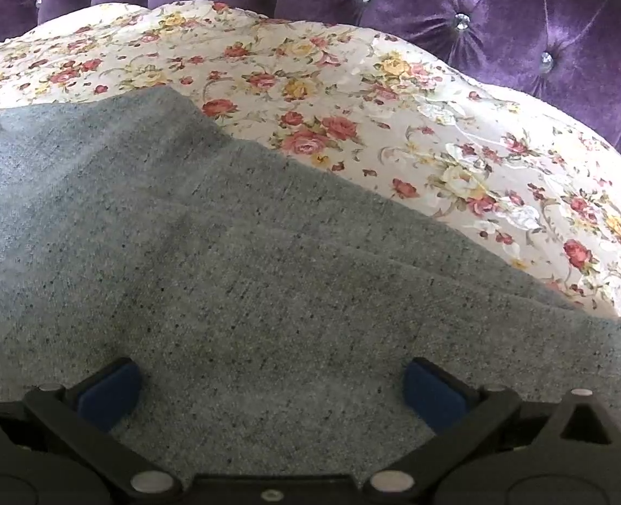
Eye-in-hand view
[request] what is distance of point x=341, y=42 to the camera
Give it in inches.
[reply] approx. 13.2 inches
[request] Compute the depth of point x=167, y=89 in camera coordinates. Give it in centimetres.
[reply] approx. 24.1 centimetres
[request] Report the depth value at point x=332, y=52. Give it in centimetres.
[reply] approx. 33.2 centimetres
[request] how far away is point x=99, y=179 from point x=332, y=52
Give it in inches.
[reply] approx. 9.3 inches
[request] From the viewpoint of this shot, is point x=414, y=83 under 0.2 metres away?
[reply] nope
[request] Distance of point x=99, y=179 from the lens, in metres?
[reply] approx. 0.195 metres
